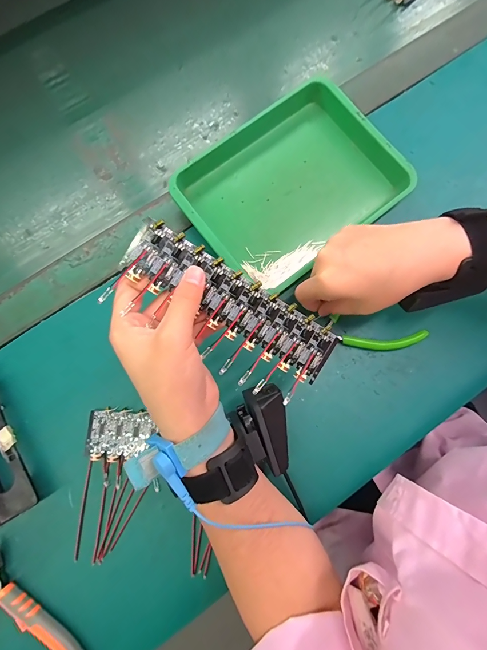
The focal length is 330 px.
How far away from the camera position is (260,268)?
13.18 inches

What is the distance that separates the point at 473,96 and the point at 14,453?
1.971 feet

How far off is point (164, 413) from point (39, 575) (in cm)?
23.0

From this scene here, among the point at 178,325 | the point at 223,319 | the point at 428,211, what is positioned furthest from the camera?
the point at 428,211

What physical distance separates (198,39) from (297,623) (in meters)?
0.591

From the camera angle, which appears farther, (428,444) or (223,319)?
(428,444)

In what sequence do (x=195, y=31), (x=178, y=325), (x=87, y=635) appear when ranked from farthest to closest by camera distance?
(x=195, y=31) → (x=87, y=635) → (x=178, y=325)

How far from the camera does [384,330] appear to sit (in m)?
0.328

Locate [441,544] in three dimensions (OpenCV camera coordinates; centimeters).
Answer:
(11.8, 13.1, 19.4)

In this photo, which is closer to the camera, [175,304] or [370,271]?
[175,304]

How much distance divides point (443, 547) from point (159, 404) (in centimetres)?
19.0

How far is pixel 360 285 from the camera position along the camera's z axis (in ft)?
0.823

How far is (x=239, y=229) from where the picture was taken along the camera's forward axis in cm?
34.5

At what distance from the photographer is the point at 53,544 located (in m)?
0.292

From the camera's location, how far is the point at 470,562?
0.583ft

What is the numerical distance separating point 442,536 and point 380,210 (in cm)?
28.4

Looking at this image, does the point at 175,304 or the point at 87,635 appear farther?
the point at 87,635

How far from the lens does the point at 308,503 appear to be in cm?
28.9

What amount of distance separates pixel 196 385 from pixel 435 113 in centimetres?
40.7

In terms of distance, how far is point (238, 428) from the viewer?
24.4cm

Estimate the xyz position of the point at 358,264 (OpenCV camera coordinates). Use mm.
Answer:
(88, -47, 249)

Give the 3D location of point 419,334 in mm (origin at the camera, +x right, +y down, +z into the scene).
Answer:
(174, 9, 321)

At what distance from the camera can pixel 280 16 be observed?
0.410m
